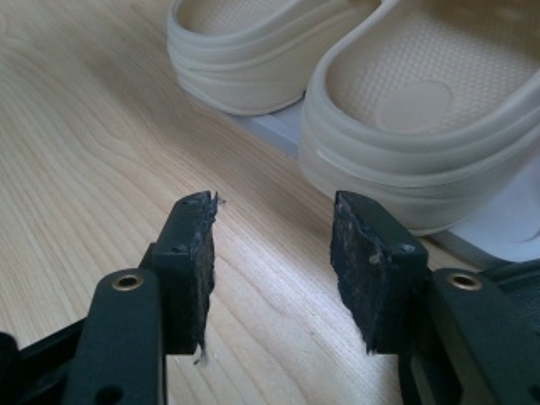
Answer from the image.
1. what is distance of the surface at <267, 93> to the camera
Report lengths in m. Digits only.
0.20
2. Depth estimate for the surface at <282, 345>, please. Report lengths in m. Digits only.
0.15
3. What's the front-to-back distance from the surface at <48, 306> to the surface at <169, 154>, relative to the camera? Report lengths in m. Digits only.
0.05
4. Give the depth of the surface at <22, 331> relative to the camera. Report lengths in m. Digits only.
0.17
